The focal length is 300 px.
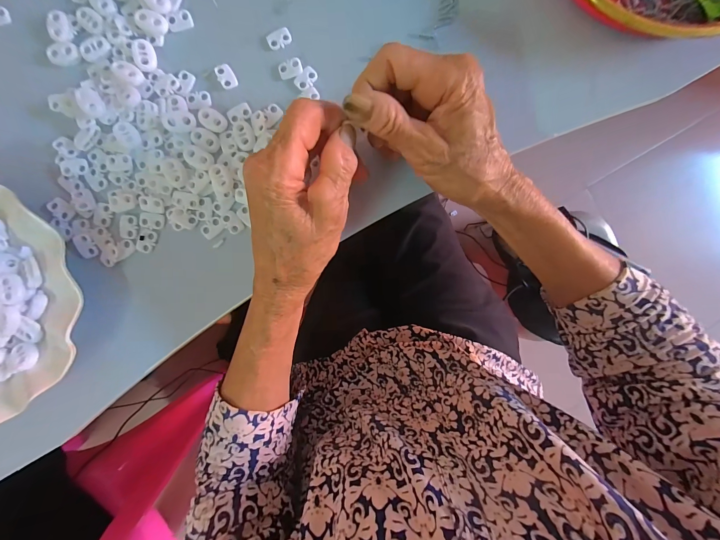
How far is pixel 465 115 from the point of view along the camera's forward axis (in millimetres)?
174

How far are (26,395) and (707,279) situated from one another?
2.212 m

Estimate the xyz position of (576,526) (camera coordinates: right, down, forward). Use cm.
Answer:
(11.6, 13.8, 16.3)

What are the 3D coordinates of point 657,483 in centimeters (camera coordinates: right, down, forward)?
(17.4, 12.5, 17.8)

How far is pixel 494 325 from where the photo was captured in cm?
39.7

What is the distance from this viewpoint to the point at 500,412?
234mm

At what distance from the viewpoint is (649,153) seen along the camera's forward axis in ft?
4.495

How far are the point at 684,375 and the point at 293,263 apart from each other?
0.286m

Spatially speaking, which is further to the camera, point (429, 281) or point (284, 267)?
point (429, 281)

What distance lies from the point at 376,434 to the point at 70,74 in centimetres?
36.6

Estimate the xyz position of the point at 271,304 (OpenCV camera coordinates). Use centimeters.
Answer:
(-5.8, 2.2, 19.9)

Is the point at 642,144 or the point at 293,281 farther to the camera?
the point at 642,144

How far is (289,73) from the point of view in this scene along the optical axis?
0.235 meters

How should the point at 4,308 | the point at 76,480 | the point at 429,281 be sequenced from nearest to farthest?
the point at 4,308, the point at 429,281, the point at 76,480

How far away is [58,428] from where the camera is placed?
0.241m

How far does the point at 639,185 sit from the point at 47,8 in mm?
2028

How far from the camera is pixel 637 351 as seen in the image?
0.226m

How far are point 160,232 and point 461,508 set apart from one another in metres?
0.281

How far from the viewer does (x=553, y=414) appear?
25.1 cm

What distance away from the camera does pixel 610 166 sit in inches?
58.92

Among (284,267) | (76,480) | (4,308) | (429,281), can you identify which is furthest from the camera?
(76,480)

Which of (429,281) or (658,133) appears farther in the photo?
(658,133)

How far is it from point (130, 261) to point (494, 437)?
1.028 ft
